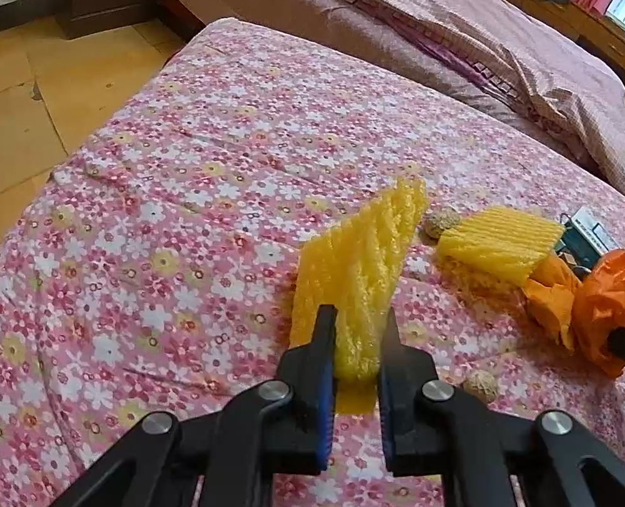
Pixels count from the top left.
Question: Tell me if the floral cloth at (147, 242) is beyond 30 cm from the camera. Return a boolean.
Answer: false

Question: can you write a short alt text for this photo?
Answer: a gripper holding yellow foam netting above a flowery pink sheet.

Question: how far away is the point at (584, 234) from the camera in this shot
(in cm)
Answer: 25.0 cm from the camera.

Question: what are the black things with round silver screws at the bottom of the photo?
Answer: the gripper's jaws

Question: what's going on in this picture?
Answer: a black two-fingered gripper is holding a piece of yellow foam netting over a pink floral sheet, with more netting and some orange items off to the right.

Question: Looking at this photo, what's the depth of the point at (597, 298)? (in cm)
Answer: The camera is 17.2 cm from the point at (597, 298).

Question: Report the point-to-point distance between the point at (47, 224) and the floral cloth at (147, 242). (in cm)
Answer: Around 5.6 cm, point to point.

